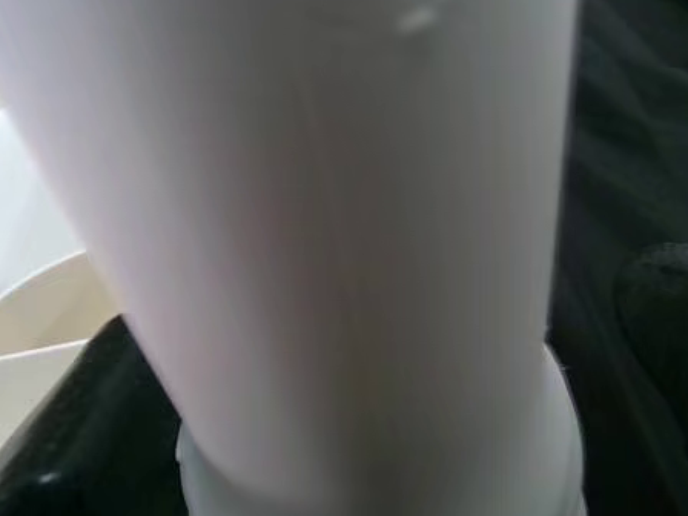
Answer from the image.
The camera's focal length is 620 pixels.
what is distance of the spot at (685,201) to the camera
~0.199 metres
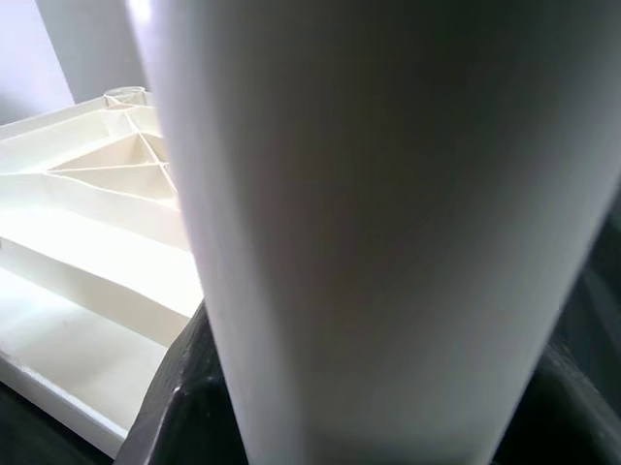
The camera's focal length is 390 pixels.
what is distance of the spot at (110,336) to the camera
~0.192 metres
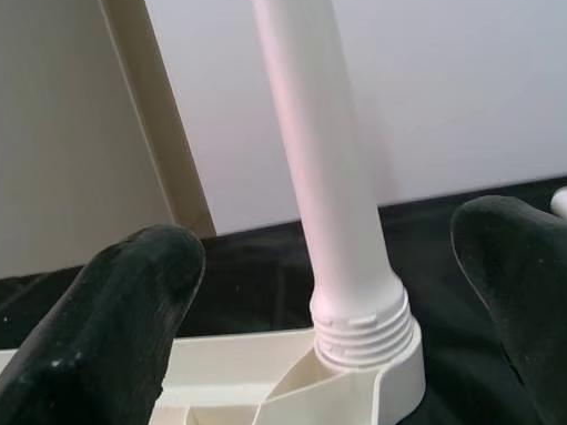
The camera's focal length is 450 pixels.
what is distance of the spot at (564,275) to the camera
~0.067 metres
